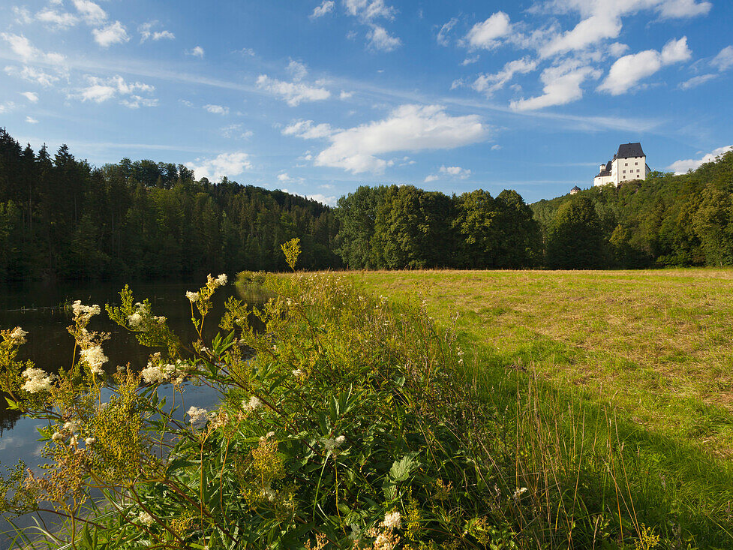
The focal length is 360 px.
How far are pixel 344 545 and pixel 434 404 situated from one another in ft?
4.83

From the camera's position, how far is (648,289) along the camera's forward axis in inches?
417

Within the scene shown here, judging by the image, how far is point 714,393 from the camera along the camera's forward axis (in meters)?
4.54

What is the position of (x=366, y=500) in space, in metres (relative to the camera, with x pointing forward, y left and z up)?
(1.86, 0.00, -1.15)

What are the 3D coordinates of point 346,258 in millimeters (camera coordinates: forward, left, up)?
(51864, 2760, 2324)

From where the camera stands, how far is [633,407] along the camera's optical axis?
440 cm

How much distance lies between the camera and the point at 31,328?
39.1 feet

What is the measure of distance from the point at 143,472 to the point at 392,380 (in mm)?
2209

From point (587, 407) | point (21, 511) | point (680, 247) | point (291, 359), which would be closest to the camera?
point (21, 511)

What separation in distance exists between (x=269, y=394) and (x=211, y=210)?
219 ft

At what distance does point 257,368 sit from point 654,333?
7.30m

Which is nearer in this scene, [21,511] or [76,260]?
[21,511]

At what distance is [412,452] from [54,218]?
50.9 metres

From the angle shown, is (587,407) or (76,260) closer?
(587,407)

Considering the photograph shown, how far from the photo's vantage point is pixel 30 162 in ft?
132

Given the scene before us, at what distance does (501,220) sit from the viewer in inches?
1707

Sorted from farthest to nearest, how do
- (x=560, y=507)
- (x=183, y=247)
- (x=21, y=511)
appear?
(x=183, y=247) > (x=560, y=507) > (x=21, y=511)

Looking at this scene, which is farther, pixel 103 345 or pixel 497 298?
pixel 497 298

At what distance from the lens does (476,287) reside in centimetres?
1525

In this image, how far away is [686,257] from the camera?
147ft

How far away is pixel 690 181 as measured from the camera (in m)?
49.0

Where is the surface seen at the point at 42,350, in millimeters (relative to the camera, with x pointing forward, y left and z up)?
(9135, 8019, -1862)

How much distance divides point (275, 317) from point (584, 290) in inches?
452
